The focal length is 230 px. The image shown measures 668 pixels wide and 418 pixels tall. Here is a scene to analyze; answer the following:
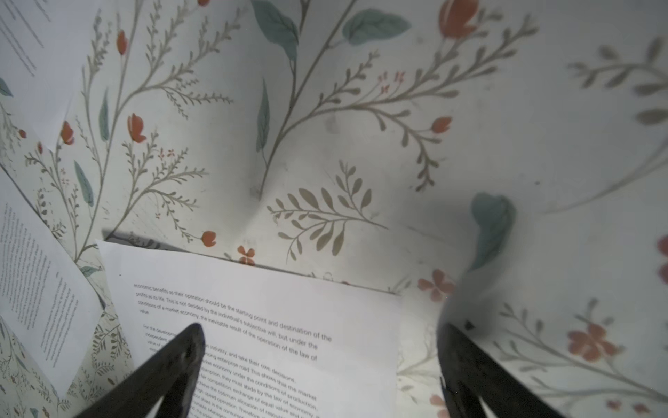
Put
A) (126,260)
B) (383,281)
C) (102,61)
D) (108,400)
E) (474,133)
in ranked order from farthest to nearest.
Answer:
(126,260) > (102,61) > (383,281) > (474,133) > (108,400)

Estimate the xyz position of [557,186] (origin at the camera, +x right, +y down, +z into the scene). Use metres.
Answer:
(0.074, -0.005, 0.074)

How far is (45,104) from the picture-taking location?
16.6 cm

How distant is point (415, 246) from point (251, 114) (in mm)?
90

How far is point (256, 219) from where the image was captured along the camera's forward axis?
11.9cm

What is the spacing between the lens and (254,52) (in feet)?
0.331

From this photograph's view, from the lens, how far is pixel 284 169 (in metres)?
0.108

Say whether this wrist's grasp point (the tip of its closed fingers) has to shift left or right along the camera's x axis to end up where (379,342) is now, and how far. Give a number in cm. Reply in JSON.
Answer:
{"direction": "right", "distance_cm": 2.7}

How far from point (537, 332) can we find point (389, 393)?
0.221ft

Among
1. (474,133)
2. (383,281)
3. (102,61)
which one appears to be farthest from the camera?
(102,61)

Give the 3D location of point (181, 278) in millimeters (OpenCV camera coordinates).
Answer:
(-91, 45, 151)

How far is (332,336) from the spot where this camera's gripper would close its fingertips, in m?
0.026

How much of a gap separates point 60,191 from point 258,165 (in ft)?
0.621

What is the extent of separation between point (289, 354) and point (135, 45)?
0.177m

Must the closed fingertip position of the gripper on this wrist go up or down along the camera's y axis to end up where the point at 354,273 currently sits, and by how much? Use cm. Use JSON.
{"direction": "up", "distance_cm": 2.1}

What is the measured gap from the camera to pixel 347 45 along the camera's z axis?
0.286 ft

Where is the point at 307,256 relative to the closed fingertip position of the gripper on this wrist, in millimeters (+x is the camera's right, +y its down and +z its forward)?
(-6, -27, 19)

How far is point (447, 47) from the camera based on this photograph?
7.6 cm

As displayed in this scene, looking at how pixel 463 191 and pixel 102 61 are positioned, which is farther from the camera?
pixel 102 61

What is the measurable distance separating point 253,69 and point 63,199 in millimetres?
199

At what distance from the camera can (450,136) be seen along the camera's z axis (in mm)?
81

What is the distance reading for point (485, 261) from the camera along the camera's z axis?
3.36 inches

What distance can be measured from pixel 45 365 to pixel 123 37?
37.8 cm

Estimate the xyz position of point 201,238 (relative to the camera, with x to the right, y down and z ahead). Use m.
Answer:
(-0.071, 0.019, 0.137)

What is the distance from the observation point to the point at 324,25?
0.290ft

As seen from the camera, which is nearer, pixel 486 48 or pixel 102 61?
pixel 486 48

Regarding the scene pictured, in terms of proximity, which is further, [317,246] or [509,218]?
[317,246]
